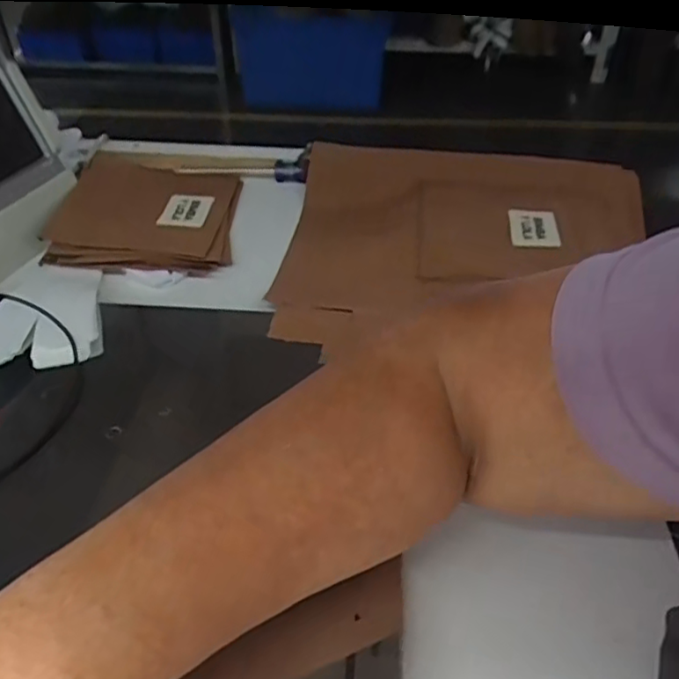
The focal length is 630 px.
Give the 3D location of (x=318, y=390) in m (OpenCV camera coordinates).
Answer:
(-0.009, 0.022, 0.269)

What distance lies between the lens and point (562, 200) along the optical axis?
63.2cm

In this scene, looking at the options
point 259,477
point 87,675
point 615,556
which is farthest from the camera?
point 615,556

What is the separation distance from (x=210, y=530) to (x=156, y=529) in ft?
0.07

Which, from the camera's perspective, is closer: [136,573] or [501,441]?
[136,573]

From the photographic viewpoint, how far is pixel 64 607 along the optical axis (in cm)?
22.7

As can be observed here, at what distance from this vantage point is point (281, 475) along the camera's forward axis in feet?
0.83

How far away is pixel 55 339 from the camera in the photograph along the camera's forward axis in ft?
1.39

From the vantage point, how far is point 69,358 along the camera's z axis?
0.41 metres

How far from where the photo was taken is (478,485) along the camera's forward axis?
0.29m

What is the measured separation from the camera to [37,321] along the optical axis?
43.5 cm

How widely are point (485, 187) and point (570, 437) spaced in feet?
1.46

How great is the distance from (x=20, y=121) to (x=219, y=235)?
18.8cm

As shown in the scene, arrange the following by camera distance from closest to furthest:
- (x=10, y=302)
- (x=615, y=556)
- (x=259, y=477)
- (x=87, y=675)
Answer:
(x=87, y=675)
(x=259, y=477)
(x=615, y=556)
(x=10, y=302)

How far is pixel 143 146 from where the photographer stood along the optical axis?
66.5cm

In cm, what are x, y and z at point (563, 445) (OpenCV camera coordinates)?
(8.7, 4.1, 24.4)

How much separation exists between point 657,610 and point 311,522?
0.603 feet

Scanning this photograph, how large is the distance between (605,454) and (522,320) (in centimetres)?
6.1

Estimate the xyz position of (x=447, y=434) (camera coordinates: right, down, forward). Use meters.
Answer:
(0.046, 0.041, 0.270)

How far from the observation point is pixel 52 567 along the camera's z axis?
9.51 inches

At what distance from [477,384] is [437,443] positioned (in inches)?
1.21

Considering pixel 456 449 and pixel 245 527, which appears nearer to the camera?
pixel 245 527

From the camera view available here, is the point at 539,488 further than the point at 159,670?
Yes
